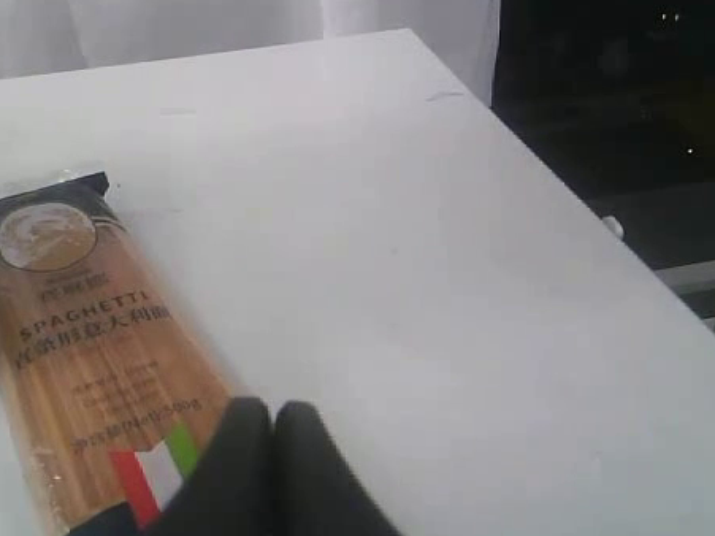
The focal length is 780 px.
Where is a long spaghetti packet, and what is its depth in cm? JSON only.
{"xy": [116, 398], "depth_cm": 32.0}
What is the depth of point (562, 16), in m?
2.205
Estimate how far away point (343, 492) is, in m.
0.089
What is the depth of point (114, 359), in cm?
33.9
